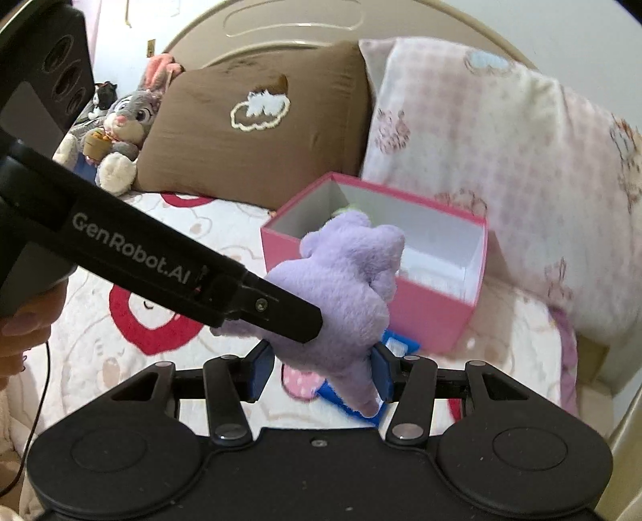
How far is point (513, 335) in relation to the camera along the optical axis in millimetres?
377

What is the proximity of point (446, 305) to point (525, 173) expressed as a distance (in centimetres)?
26.5

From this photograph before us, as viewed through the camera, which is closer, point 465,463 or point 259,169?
point 465,463

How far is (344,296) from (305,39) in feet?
2.149

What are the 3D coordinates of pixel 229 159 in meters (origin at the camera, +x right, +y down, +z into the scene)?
(-0.191, -0.254, 0.586)

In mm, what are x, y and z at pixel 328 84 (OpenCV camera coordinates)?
(18, -346, 455)

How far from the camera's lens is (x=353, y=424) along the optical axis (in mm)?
304

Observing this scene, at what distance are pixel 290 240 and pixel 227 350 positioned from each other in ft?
0.544

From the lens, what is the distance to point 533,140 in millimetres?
328

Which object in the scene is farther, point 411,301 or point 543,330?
point 543,330

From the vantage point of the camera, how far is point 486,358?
356 mm

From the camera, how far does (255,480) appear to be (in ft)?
0.143

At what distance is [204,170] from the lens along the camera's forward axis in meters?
0.622

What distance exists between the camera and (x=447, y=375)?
8.8cm

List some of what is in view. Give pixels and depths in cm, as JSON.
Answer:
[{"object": "pink-patterned pillow", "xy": [501, 160], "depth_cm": 37.4}, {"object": "pink box", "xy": [421, 309], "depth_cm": 33.1}, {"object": "purple plush toy", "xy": [345, 281], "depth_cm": 14.1}, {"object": "brown pillow", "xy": [256, 132], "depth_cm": 53.8}, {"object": "grey bunny plush", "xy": [120, 132], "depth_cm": 65.9}]

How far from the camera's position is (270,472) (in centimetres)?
4.6

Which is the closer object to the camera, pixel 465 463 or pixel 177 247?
pixel 465 463

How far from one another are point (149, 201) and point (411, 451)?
0.808 m
